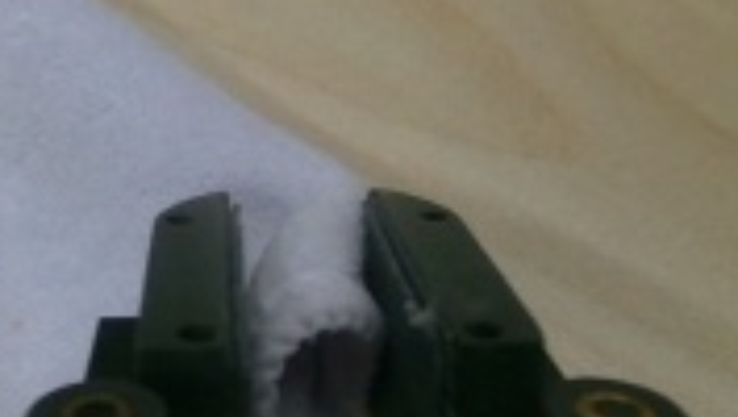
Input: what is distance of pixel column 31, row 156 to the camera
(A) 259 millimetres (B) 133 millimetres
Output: B
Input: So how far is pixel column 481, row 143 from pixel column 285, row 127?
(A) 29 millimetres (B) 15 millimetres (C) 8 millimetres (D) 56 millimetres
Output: A
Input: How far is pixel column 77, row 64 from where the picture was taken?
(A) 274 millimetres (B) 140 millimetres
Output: B
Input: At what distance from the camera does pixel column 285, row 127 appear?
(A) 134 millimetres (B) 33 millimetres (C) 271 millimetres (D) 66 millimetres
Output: A
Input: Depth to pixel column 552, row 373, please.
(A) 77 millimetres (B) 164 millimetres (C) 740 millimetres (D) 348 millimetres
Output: A
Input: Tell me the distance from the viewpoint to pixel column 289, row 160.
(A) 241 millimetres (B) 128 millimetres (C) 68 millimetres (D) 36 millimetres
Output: B
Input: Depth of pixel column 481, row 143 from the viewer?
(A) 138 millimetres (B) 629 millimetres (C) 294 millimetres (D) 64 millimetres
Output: A
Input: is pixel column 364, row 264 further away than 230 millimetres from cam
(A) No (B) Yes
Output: A
